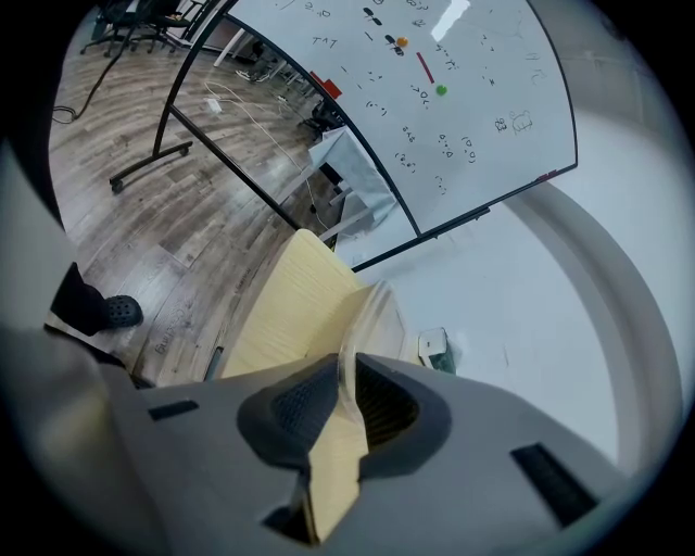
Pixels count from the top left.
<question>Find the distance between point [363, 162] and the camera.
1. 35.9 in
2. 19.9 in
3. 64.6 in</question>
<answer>1. 35.9 in</answer>
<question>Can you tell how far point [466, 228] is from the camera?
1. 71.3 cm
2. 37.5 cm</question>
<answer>1. 71.3 cm</answer>
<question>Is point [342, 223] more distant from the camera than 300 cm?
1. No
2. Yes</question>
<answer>1. No</answer>
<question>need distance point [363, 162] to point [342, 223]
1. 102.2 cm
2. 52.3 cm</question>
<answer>2. 52.3 cm</answer>
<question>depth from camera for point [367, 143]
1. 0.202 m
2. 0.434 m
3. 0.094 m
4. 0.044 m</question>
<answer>2. 0.434 m</answer>
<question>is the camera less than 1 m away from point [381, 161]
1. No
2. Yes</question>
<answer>2. Yes</answer>
